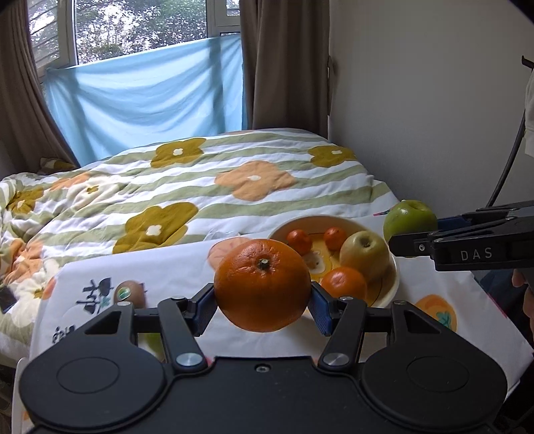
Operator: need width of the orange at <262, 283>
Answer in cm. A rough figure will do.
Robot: 5cm
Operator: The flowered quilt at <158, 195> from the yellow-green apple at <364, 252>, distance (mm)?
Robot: 775mm
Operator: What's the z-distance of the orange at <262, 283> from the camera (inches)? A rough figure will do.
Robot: 5in
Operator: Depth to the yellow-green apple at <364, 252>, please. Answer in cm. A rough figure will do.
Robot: 30cm
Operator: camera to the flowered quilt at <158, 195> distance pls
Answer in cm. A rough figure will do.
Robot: 86cm
